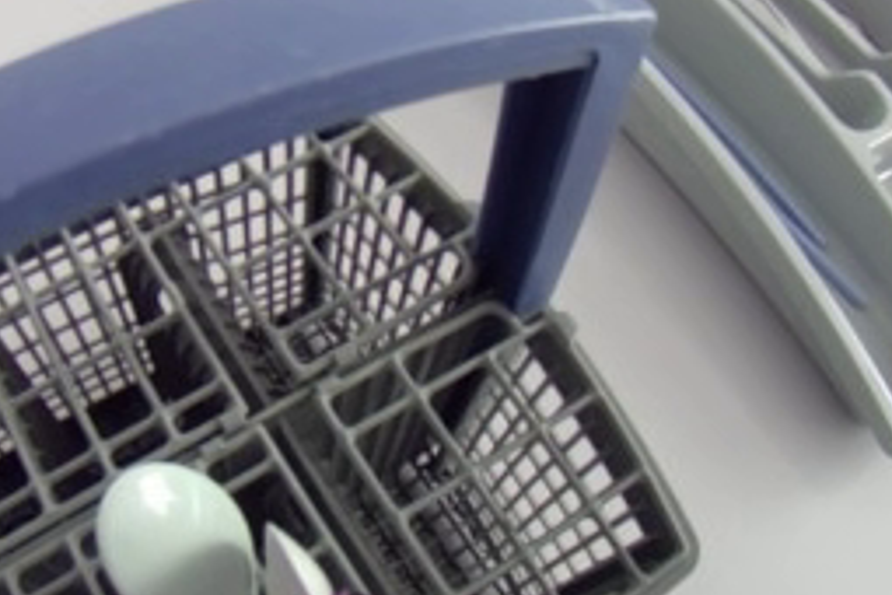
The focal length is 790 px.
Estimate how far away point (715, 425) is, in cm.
29.9
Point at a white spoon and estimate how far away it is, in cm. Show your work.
Pixel: (176, 547)
Edge pixels: (113, 582), (244, 516)
Size in the image = sqrt((244 - 113)^2 + (582 - 516)^2) = 147 px
True size ≈ 2.2 cm
Distance = focal length * true size / size in the image = 790 * 2.2 / 147 = 11.8 cm
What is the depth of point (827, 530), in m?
0.286
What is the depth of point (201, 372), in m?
0.164
